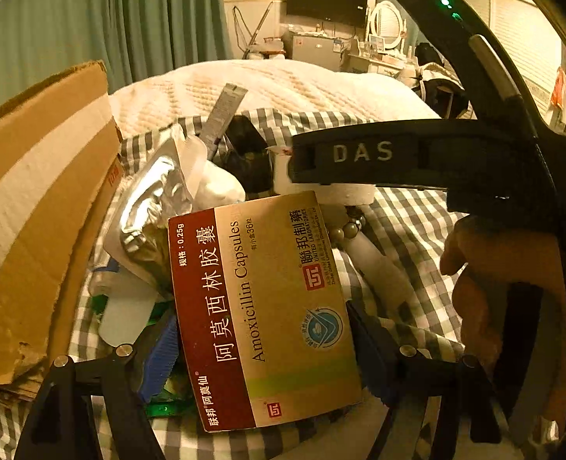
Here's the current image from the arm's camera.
[INFO] dist the Amoxicillin capsule box at [263, 308] to the white tube at [376, 265]: 0.11m
[INFO] viewer distance to the foil blister pack at [153, 210]: 0.11m
[INFO] closer to camera (the Amoxicillin capsule box at [263, 308] vs the white tube at [376, 265]): The Amoxicillin capsule box
[INFO] range to point [376, 93]: 0.40m
[INFO] point-to-point distance point [297, 298]–the foil blister pack at [153, 210]: 0.08m
